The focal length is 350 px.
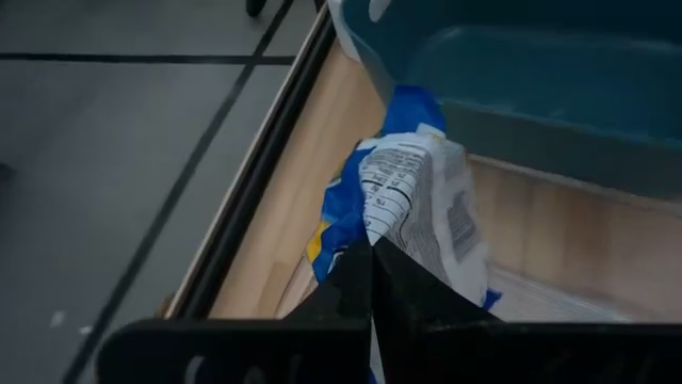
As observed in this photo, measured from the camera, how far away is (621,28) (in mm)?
290

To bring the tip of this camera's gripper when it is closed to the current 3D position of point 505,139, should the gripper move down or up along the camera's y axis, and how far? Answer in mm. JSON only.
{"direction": "up", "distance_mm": 59}

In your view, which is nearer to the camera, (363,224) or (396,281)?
(396,281)

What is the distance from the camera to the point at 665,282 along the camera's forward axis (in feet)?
0.685

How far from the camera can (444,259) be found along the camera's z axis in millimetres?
150

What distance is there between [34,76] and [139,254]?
1.765 metres

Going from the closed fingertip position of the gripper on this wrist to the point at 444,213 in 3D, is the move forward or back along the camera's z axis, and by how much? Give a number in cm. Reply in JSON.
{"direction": "forward", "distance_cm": 3.7}

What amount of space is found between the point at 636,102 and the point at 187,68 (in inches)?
77.43

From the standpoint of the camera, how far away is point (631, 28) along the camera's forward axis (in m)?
0.286

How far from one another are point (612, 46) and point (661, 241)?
0.179 meters

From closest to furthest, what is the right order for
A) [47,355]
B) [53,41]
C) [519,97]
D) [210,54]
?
[519,97] → [47,355] → [210,54] → [53,41]

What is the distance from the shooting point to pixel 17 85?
2173 millimetres

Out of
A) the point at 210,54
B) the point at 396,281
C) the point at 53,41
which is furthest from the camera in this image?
the point at 53,41

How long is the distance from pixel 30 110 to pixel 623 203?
2735 mm

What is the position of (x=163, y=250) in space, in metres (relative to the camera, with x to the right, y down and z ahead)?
(-0.690, 0.208, 1.313)

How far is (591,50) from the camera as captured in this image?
0.987ft

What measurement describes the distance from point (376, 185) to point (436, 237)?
0.135 ft

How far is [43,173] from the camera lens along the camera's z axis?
1703 mm

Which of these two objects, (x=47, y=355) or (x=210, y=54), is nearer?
(x=47, y=355)

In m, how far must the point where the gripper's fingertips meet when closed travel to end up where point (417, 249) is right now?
0.028

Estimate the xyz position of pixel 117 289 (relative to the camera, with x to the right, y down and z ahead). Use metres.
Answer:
(-0.847, 0.351, 1.280)

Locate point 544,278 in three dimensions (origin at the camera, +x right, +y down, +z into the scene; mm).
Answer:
(133, 55, 227)

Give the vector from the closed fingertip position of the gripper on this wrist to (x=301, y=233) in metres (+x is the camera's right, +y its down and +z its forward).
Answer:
(-0.046, 0.012, 0.183)

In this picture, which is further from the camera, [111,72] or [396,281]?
[111,72]

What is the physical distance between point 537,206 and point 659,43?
18.0 centimetres

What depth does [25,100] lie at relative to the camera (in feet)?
6.787

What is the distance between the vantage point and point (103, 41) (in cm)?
216.4
